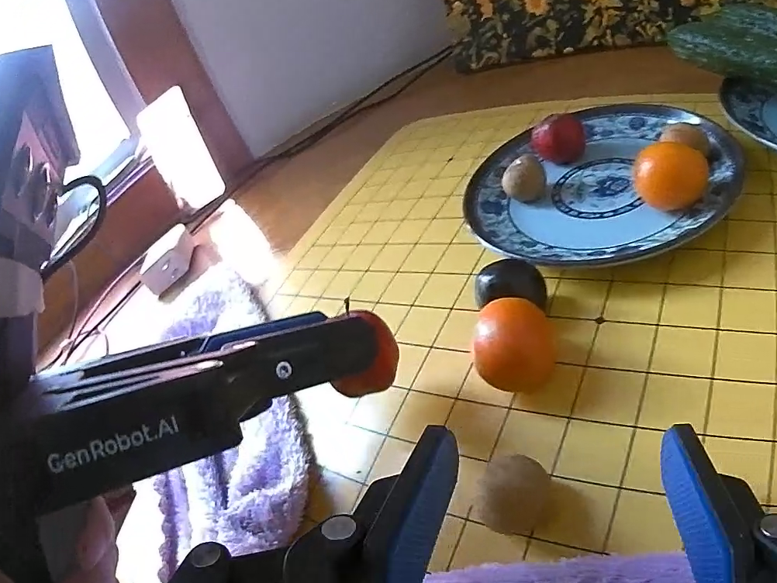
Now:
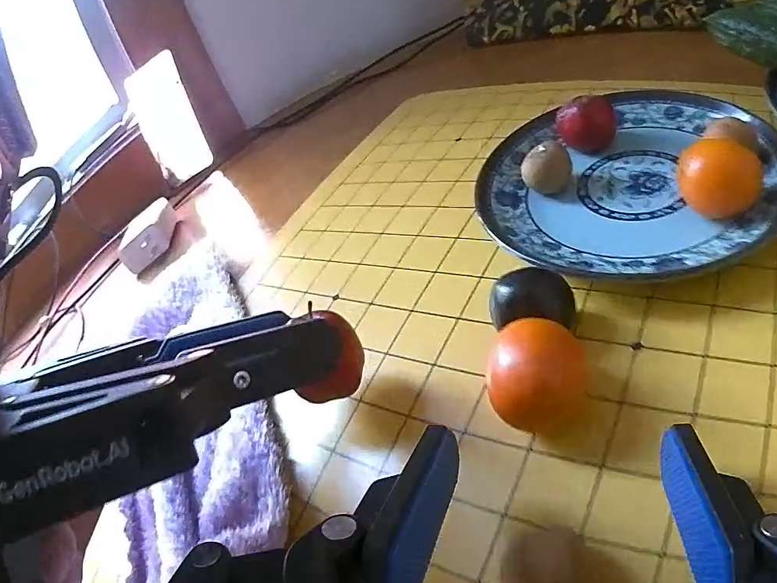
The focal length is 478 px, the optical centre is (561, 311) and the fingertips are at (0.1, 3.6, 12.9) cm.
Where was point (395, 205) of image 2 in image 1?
[395, 219]
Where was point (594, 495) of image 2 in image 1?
[563, 441]
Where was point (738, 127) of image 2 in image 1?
[687, 130]
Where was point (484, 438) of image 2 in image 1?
[472, 401]
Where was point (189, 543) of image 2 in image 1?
[218, 508]
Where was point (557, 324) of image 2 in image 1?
[530, 303]
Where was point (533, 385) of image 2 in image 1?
[510, 353]
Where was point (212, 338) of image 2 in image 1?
[253, 333]
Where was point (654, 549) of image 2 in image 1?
[615, 484]
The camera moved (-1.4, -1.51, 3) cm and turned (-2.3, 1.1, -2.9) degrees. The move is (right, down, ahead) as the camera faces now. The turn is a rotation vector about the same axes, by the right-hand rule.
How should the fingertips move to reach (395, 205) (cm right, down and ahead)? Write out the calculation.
Same point in image 1: (395, 219)
Lens distortion: small
With the camera's turn undone = (395, 219) rotated by (2.3, -1.1, 2.9) degrees = (389, 190)
Disparity in y = 190 - 205 = -15 px
Pixels from centre = 190 - 311 = -121 px
Depth = (focal length * move down - pixels from centre * move ahead) / disparity = (478 * (-1.51) - (-121) * 3) / (-15) = (-721.78 - (-363)) / (-15) = -358.78 / (-15) = 23.9 cm
Right of the camera ≈ -8.9 cm
Down from the camera ≈ -5.7 cm
From the fingertips = (right, down, depth) - fingertips = (-8.9, -5.7, 23.9) - (0.1, 3.6, 12.9) = (-9.0, -9.3, 11.0) cm
Would the fingertips close on that exact spot? no
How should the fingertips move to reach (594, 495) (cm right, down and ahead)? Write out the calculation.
Same point in image 1: (563, 441)
Lens distortion: small
With the camera's turn undone = (563, 441) rotated by (2.3, -1.1, 2.9) degrees = (548, 420)
Disparity in y = 420 - 495 = -75 px
Pixels from centre = 420 - 311 = 109 px
Depth = (focal length * move down - pixels from centre * move ahead) / disparity = (478 * (-1.51) - 109 * 3) / (-75) = (-721.78 - 327) / (-75) = -1048.78 / (-75) = 14.0 cm
Right of the camera ≈ 1.0 cm
Down from the camera ≈ 5.7 cm
From the fingertips = (right, down, depth) - fingertips = (1.0, 5.7, 14.0) - (0.1, 3.6, 12.9) = (0.9, 2.1, 1.1) cm
Would the fingertips close on that exact spot? no
